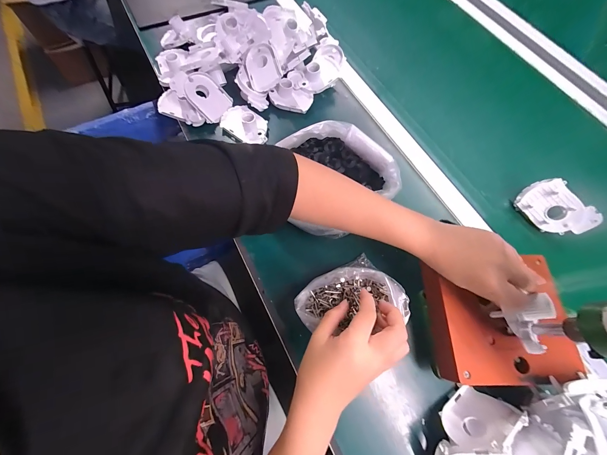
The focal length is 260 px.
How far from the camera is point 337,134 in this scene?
1.271 ft

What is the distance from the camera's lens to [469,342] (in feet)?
0.993

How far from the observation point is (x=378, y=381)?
338mm

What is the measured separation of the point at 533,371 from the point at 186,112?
64.0 cm

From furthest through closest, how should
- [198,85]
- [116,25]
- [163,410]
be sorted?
[116,25] → [198,85] → [163,410]

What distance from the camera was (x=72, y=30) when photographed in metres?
0.918

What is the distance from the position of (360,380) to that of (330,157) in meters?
0.294

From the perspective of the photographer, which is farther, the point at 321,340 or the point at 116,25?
the point at 116,25

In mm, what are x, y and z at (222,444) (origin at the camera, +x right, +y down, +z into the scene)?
(-76, 203, 238)

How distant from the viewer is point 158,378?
191 mm

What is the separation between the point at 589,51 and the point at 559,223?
1161 mm

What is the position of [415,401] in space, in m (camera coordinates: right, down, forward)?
(0.146, 0.228, 0.334)

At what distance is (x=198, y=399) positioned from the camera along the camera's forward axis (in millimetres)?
210

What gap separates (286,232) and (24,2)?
1.518 metres

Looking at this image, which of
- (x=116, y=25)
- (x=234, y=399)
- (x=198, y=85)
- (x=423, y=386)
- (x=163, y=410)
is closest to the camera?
(x=163, y=410)

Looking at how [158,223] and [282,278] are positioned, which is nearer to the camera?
[158,223]

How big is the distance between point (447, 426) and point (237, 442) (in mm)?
243

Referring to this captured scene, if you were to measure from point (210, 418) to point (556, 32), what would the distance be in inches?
64.94

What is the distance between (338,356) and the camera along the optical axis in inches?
9.13

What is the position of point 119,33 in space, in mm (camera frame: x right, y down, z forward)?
(-657, -692, 910)

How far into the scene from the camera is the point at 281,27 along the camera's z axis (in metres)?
0.558

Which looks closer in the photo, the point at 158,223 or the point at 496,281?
the point at 158,223

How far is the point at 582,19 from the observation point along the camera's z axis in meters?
0.948
